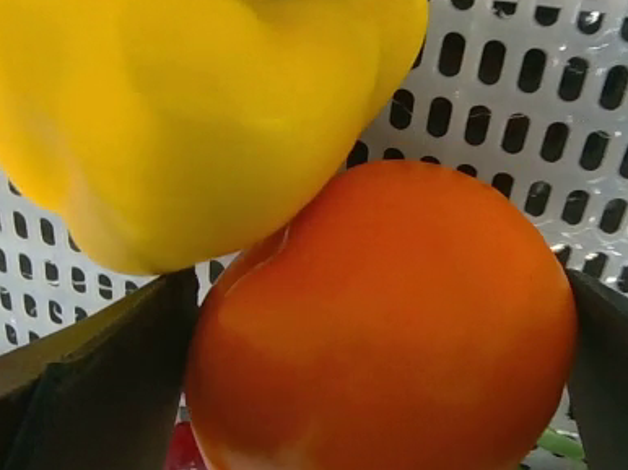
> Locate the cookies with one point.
Cookies not visible
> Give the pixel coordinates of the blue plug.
Not in view
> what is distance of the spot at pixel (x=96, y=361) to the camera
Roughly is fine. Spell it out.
Ten centimetres
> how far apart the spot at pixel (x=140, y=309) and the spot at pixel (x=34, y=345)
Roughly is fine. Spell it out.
Two centimetres
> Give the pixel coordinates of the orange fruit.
(x=383, y=295)
